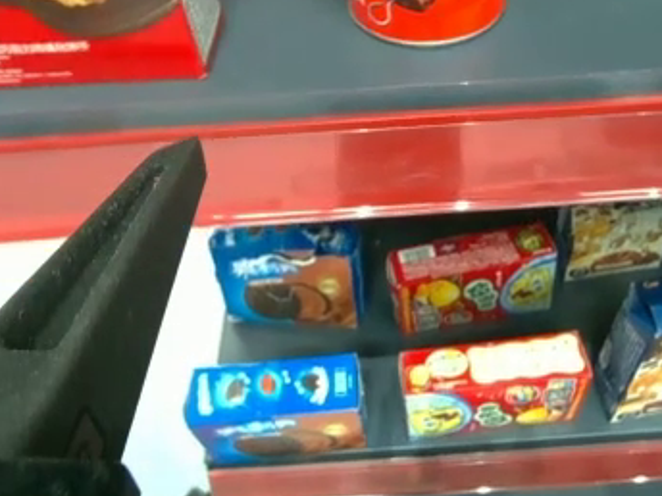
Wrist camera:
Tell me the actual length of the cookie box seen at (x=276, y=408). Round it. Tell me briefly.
Looks like 0.13 m.

